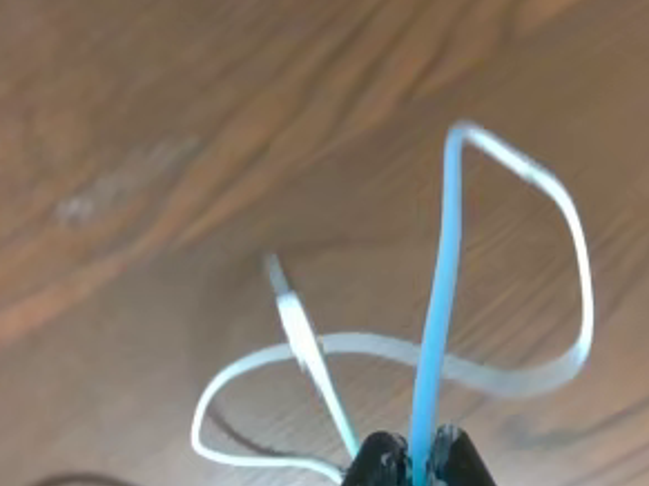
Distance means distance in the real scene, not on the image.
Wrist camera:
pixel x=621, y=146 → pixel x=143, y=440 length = 12.2 inches.
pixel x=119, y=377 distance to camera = 15.7 inches.
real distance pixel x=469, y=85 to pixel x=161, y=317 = 8.3 inches.
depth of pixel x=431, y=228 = 15.7 inches.
